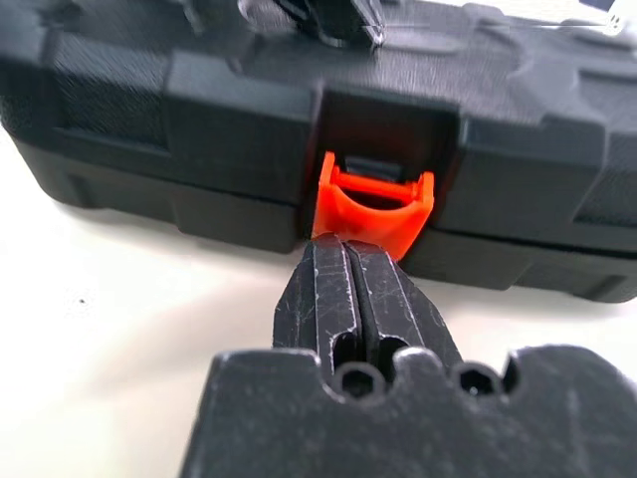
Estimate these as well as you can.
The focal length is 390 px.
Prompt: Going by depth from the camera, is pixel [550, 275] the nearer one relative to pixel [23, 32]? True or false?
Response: False

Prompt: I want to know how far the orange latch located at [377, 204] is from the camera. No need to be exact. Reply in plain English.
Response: Somewhere near 4 inches.

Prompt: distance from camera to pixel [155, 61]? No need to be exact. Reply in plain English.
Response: About 4 inches from the camera.

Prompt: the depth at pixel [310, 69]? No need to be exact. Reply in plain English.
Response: It's roughly 4 inches from the lens.

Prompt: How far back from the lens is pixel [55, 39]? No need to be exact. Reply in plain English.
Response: 4 inches.

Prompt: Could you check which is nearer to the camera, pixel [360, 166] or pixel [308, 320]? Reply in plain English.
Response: Should be pixel [308, 320].

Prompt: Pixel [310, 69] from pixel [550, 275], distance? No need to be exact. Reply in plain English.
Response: It comes to 4 inches.

